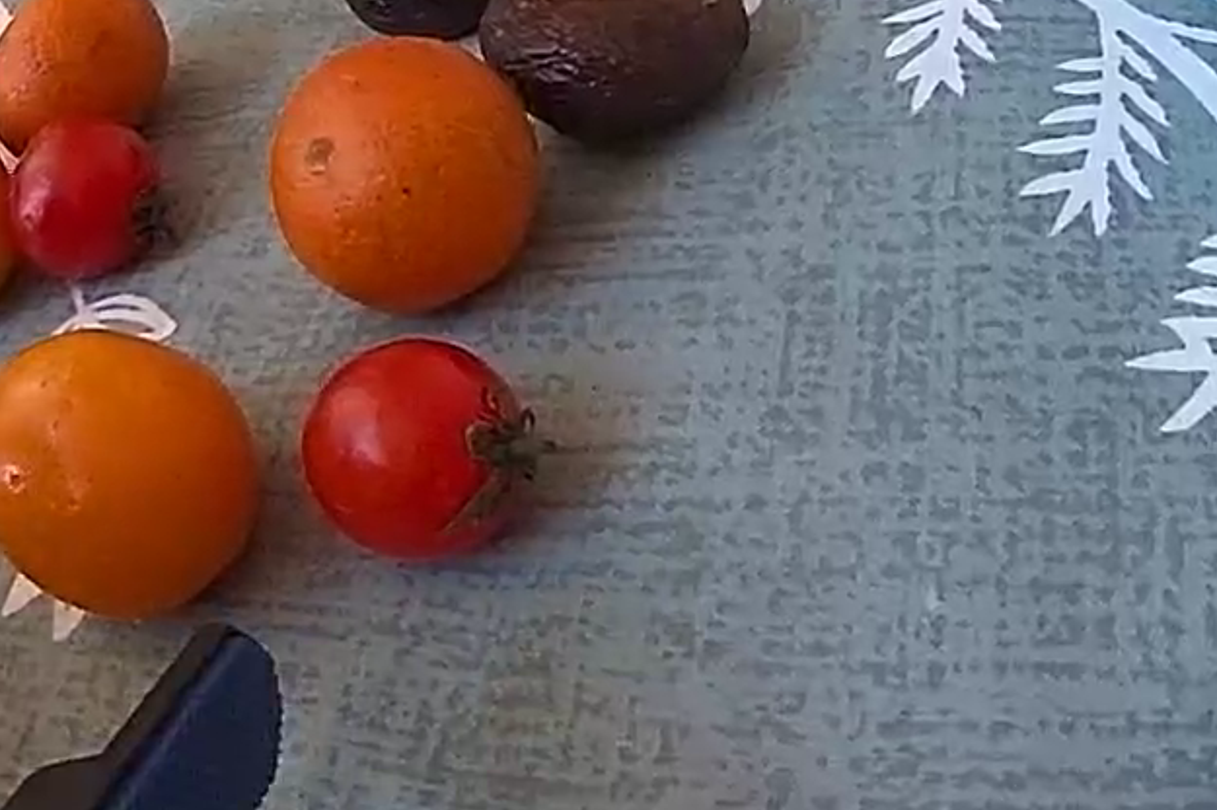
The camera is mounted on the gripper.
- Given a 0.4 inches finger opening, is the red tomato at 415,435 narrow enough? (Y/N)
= N.
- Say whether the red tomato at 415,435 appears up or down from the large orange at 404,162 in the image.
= down
